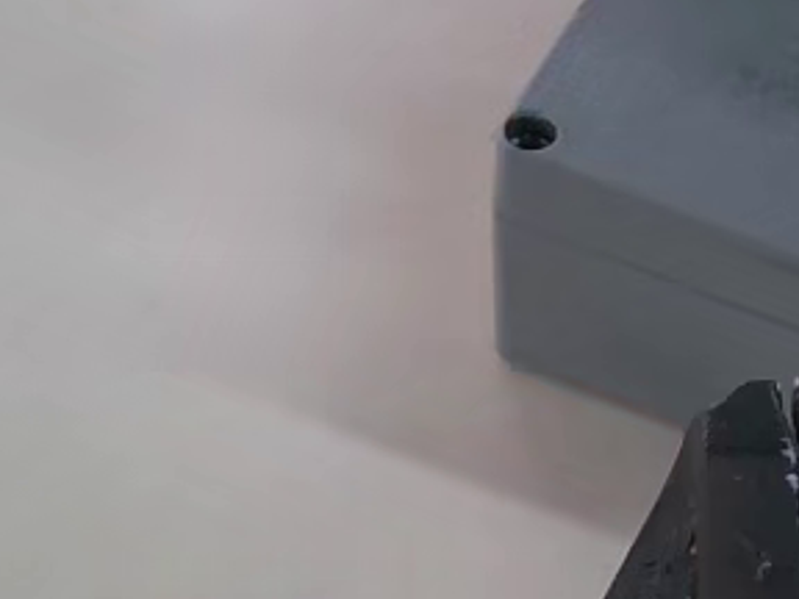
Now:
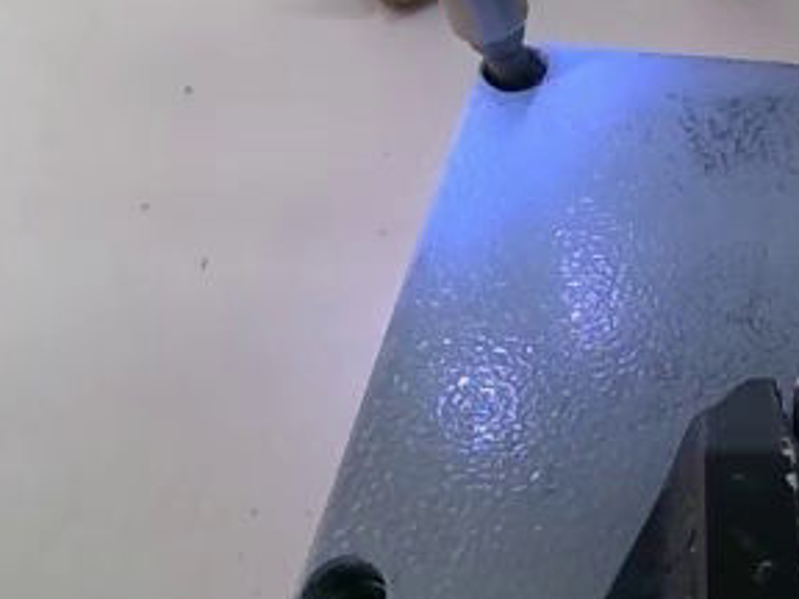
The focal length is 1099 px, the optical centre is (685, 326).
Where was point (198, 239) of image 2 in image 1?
out of view
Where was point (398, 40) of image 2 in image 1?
out of view
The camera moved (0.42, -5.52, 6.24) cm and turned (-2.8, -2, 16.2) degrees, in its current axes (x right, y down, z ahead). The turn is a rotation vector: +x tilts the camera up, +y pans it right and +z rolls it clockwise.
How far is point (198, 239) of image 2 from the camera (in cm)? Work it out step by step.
Same point in image 1: out of view, so can't triangulate
Estimated depth ≈ 19.6 cm
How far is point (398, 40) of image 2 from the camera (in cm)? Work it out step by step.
Same point in image 1: out of view, so can't triangulate
Estimated depth ≈ 22.1 cm
